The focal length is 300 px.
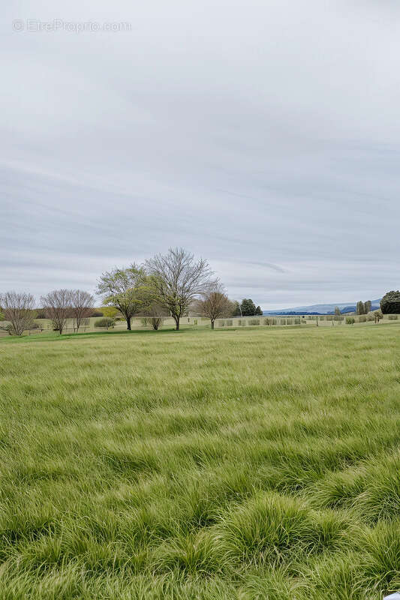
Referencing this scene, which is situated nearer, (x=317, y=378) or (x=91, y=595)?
(x=91, y=595)

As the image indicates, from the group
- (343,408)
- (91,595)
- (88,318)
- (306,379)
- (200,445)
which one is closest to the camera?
(91,595)

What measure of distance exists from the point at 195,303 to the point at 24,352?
39.1 metres

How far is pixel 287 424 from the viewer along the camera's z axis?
3246mm

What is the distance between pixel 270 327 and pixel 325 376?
116ft

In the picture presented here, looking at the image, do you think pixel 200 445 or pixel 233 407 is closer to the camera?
pixel 200 445

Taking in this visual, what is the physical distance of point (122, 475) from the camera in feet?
8.32

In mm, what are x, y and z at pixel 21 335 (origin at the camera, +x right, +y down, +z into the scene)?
(-27462, 5481, 45406)

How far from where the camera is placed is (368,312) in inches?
2089

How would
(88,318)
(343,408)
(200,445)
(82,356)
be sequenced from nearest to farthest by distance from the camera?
(200,445), (343,408), (82,356), (88,318)

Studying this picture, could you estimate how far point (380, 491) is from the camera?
210 centimetres

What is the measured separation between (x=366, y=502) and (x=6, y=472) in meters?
2.89

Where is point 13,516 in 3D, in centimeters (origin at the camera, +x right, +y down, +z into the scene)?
(-127, 147, 201)

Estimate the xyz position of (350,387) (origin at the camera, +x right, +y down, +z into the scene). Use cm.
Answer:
(247, 144, 486)

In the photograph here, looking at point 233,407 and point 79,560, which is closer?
point 79,560

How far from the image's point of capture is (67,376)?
6223 mm

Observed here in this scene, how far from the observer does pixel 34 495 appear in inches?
87.0

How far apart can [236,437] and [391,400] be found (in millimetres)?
2401

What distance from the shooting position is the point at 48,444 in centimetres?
307

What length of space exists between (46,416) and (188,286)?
1576 inches

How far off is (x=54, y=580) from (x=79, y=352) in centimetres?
927

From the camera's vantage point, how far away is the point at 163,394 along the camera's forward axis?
4.68 m

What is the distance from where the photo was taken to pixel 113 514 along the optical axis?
1.96 m
